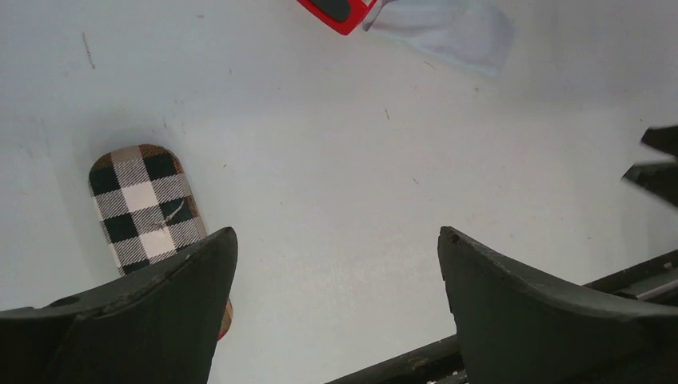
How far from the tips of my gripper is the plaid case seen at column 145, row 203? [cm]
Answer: 16 cm
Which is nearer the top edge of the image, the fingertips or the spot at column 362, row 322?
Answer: The fingertips
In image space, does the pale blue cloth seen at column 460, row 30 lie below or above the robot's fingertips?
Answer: Above
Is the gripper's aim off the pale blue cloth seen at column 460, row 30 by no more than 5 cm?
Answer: No
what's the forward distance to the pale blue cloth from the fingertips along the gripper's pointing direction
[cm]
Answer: 26 cm
